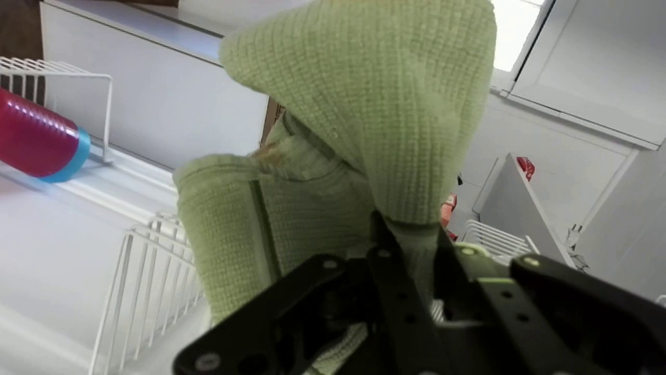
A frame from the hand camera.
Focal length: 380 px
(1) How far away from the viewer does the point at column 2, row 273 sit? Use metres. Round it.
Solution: Approximately 0.30 metres
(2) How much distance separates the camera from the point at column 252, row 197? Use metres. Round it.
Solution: Approximately 0.14 metres
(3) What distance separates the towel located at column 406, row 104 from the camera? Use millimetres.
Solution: Approximately 116 millimetres
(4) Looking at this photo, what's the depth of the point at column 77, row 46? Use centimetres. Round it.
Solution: Approximately 106 centimetres
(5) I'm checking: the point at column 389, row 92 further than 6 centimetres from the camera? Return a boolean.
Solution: True
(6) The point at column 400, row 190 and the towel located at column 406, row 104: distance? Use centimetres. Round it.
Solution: Approximately 3 centimetres
